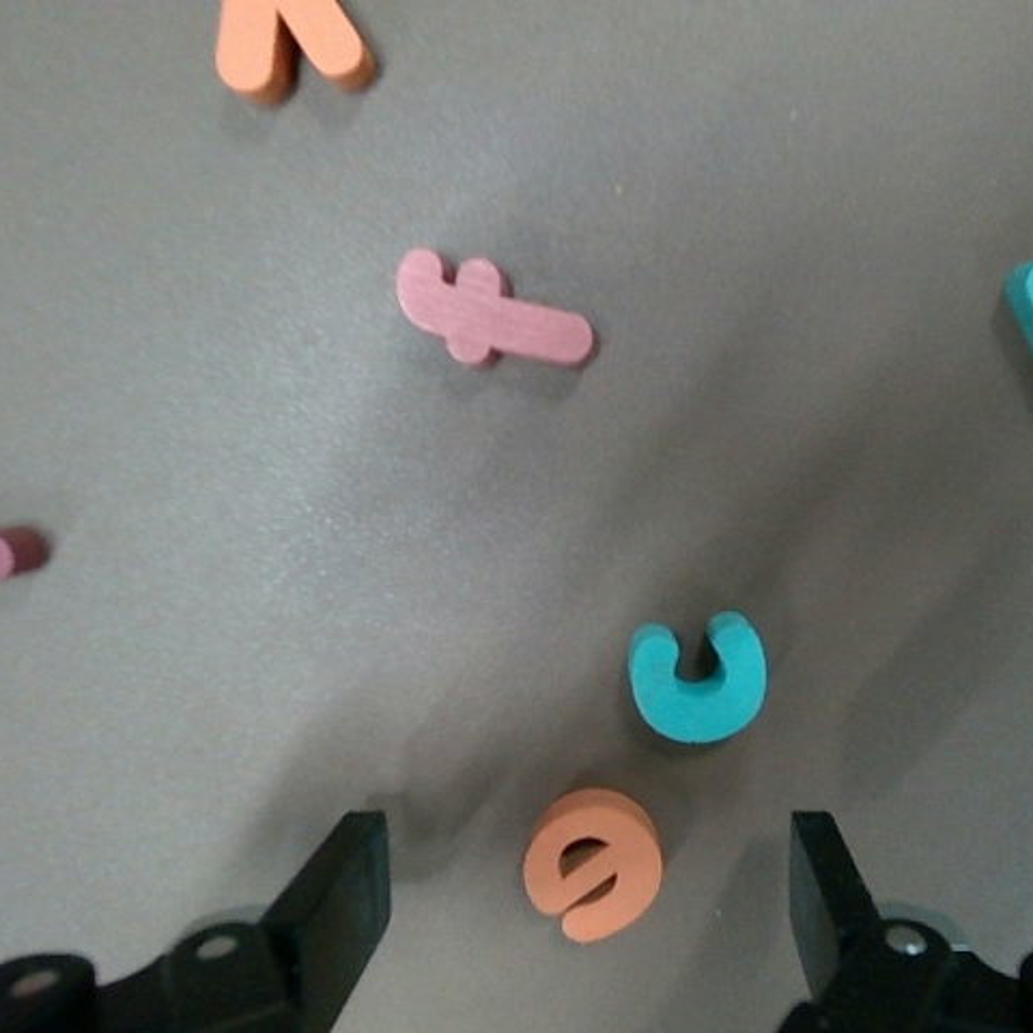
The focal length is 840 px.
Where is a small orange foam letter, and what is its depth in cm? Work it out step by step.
Pixel: (255, 54)
Edge pixels: (216, 51), (369, 51)
Size in the image = 369 - 216 = 153 px
Real size ≈ 2.4 cm
Distance = focal length * real size / size in the image = 840 * 2.4 / 153 = 13.2 cm
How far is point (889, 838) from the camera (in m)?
0.16
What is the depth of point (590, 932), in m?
0.15
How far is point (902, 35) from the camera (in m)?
0.14
